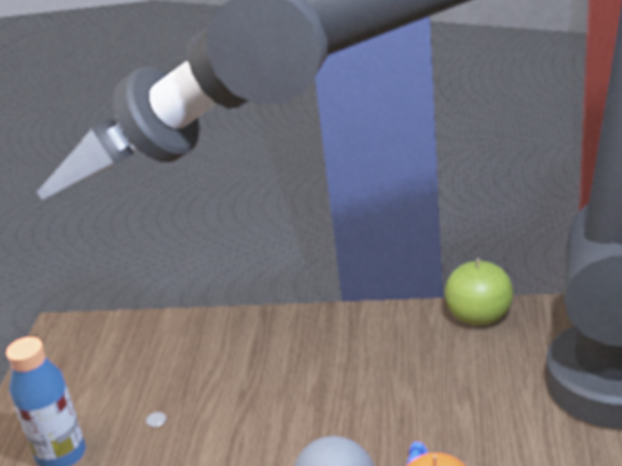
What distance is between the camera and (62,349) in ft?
3.237

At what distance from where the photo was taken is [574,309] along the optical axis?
0.761 metres

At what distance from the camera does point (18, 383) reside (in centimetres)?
78.5

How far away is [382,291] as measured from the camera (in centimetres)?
190.0
